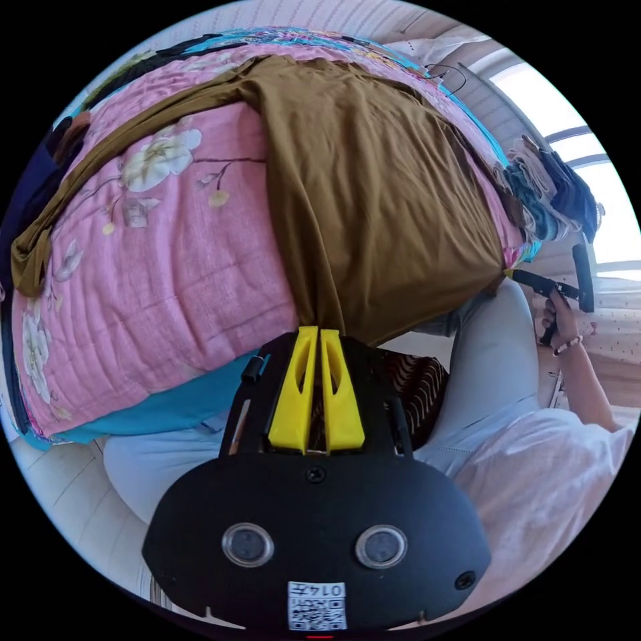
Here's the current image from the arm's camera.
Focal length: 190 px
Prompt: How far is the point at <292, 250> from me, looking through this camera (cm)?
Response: 15.6 centimeters

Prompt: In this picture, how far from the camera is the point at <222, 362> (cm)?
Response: 16.4 centimeters

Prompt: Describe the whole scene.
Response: A brown long-sleeved garment is spread over pink fabric on a raised, cloth-covered surface, and a gripper with yellow fingers is pinching its edge. A person in light trousers and a white top sits close by, holding another black device at the right. Folded clothes are stacked near a bright window.

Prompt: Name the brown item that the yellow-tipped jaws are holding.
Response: a long-sleeved garment

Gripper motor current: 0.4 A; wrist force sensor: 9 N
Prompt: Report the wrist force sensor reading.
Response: 9 N

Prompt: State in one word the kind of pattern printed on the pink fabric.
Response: floral

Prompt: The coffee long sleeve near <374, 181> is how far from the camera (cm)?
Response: 17.5 centimeters

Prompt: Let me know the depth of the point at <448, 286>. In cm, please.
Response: 23.1 centimeters

